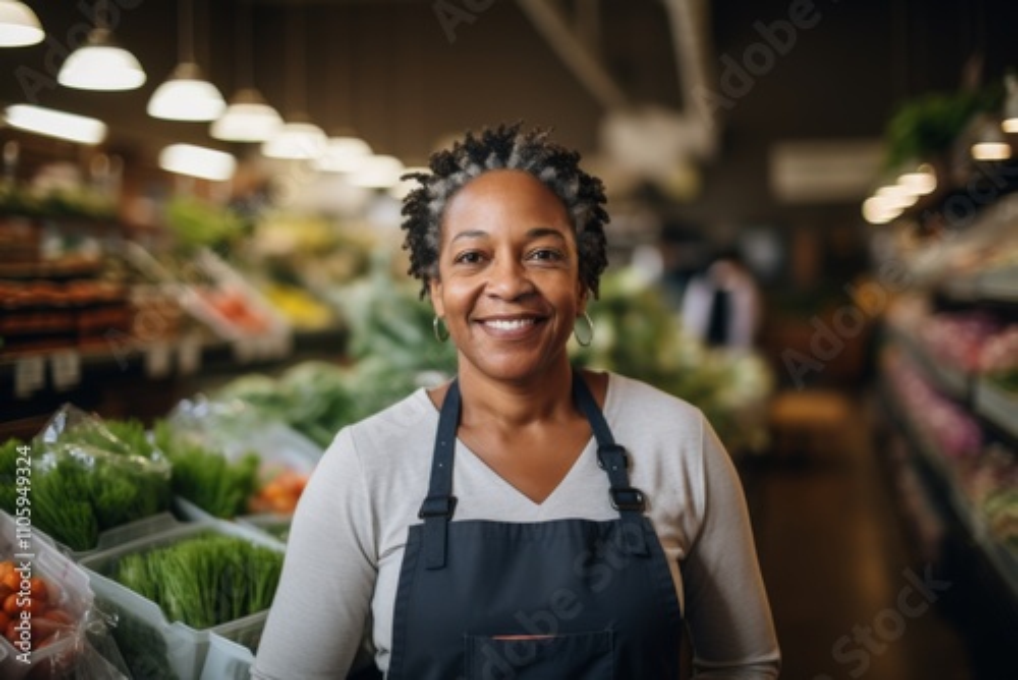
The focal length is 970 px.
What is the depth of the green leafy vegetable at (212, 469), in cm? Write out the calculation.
Endpoints: (154, 437), (257, 477)
Real size ≈ 25.2 cm
Size in the image = sqrt((257 - 154)^2 + (477 - 437)^2) = 110 px
Depth = focal length * real size / size in the image = 970 * 25.2 / 110 = 222.2 cm
